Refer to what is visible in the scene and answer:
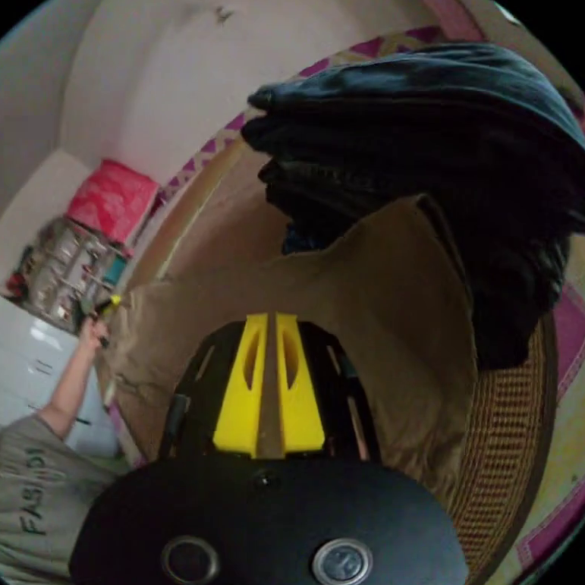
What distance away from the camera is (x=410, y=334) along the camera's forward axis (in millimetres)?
196

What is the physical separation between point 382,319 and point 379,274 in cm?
5.7

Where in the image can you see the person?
(20, 491)

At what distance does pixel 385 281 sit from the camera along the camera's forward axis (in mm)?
242

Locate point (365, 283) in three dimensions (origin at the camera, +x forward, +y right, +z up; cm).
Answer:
(25.4, 8.9, 1.2)

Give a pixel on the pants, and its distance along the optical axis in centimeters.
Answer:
(376,302), 23.6 centimeters

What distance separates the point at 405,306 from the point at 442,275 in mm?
55

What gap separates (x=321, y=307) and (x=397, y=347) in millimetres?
106

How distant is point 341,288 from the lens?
267 mm

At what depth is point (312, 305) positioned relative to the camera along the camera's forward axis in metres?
0.278

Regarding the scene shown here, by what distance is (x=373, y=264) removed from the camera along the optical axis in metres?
0.257

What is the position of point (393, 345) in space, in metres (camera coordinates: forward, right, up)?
(0.201, 0.104, -0.052)

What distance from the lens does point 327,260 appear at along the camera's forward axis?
11.81 inches

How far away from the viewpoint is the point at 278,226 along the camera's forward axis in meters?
0.446

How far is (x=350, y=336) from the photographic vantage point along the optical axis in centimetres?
23.2
